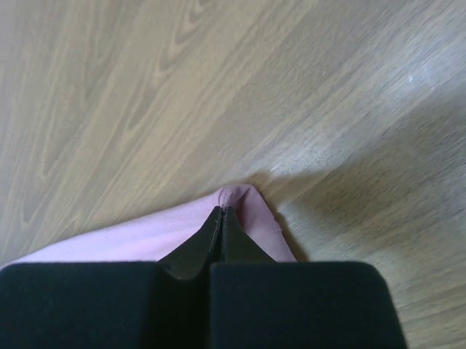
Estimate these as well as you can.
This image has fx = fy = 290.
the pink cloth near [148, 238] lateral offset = 6.4cm to the left
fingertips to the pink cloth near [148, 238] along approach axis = 3.0cm
